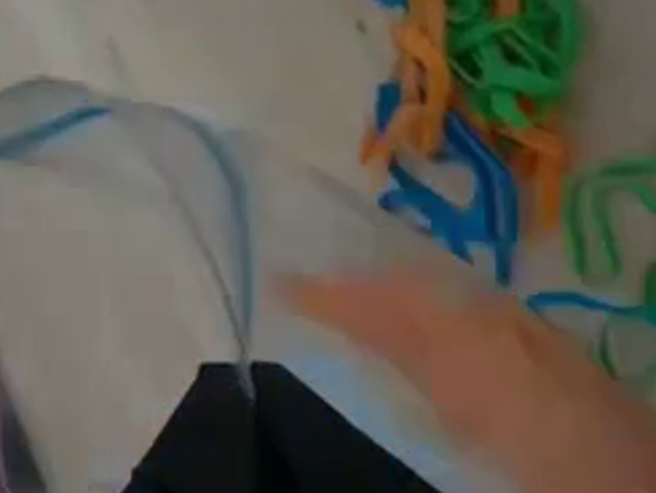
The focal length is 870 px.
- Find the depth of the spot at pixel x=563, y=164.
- Roughly 308 millimeters from the viewpoint.
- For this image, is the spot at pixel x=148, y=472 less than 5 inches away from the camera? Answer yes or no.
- yes
